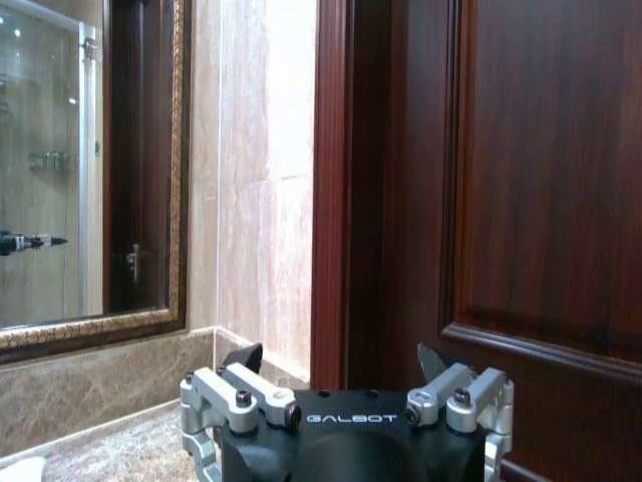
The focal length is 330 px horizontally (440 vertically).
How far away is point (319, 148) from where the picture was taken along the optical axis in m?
0.564

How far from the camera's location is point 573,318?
411 millimetres

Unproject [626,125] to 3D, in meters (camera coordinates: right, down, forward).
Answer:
(0.355, -0.106, 0.378)

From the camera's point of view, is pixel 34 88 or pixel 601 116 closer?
pixel 601 116

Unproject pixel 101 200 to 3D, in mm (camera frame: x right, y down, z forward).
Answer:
(-1115, -172, 1628)

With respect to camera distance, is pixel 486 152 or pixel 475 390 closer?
pixel 475 390

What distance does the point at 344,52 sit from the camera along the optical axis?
1.754 feet

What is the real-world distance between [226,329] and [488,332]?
58.5 centimetres

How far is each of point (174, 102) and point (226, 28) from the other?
0.224 metres

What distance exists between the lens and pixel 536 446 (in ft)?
1.432

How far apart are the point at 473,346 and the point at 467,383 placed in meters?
0.383

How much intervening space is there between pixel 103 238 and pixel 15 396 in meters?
1.063

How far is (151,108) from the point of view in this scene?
1.389 meters

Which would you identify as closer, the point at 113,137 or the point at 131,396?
the point at 131,396

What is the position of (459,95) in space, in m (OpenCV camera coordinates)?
(0.215, -0.177, 0.509)

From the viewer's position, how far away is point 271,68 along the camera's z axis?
2.296ft

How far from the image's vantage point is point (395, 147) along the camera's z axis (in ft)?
1.915

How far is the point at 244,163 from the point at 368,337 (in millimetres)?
421

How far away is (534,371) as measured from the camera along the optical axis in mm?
439

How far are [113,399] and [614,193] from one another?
88.4cm

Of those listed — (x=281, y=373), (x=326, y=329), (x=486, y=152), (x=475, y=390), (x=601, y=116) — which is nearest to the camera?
(x=475, y=390)

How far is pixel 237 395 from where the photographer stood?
0.130m

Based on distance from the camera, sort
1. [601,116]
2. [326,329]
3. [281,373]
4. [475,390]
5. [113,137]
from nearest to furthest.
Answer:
[475,390], [601,116], [326,329], [281,373], [113,137]
